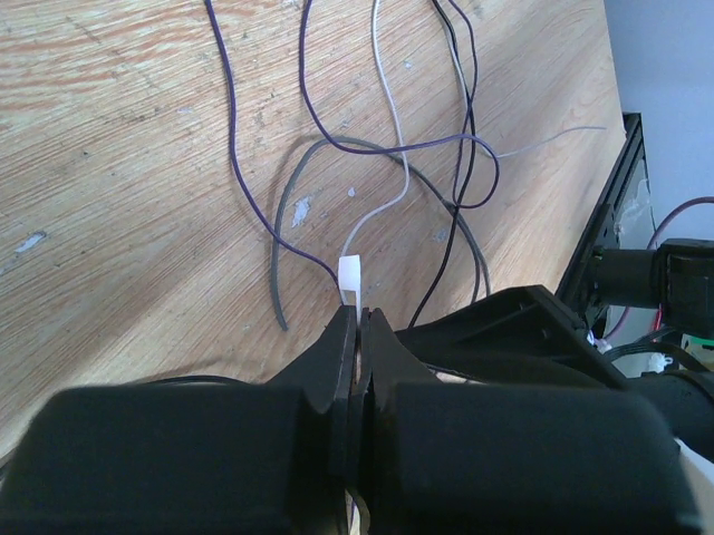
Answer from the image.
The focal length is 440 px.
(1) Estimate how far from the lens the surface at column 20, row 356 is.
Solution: 132 mm or so.
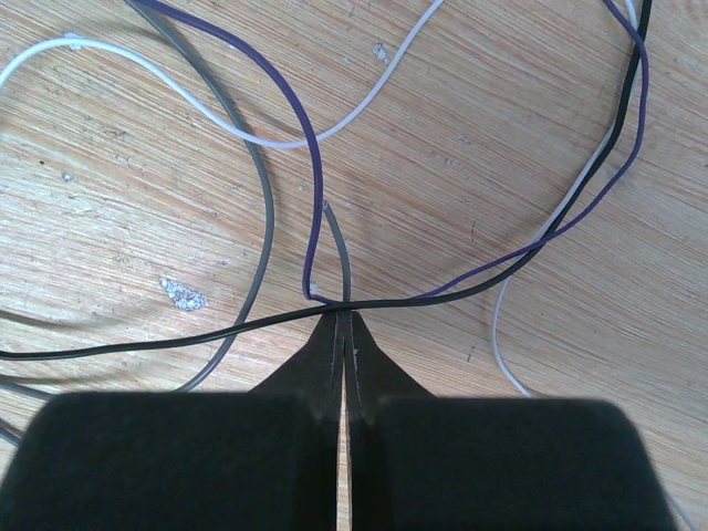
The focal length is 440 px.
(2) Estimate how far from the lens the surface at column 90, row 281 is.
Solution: 149 mm or so.
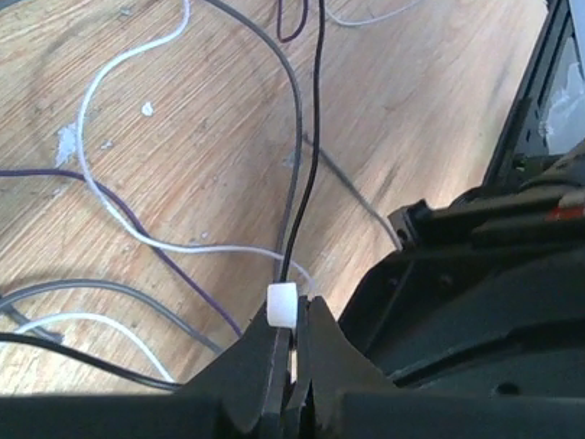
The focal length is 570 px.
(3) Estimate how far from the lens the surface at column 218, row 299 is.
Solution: 234 mm or so.
